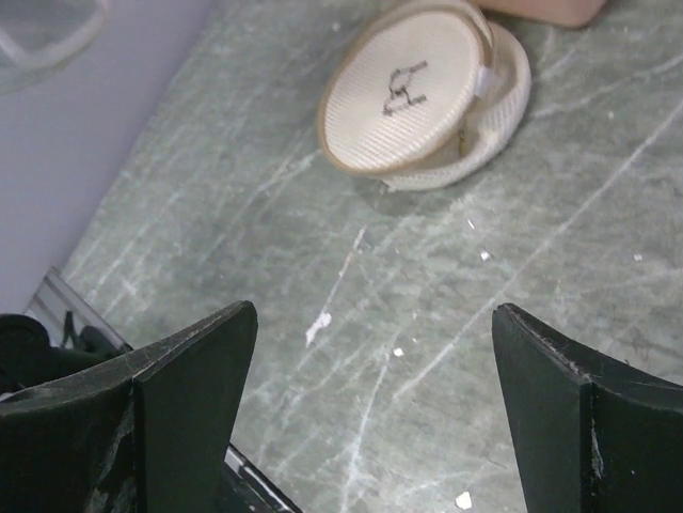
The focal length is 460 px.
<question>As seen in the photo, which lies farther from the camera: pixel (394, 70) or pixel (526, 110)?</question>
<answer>Pixel (394, 70)</answer>
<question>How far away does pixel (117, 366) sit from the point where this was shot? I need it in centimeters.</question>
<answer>9.8 centimeters</answer>
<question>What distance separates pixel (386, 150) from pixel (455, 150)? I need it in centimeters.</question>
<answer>5.4 centimeters</answer>
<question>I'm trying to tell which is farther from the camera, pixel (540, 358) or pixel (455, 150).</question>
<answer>Pixel (455, 150)</answer>
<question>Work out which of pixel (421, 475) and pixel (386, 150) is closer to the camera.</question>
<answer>Pixel (421, 475)</answer>
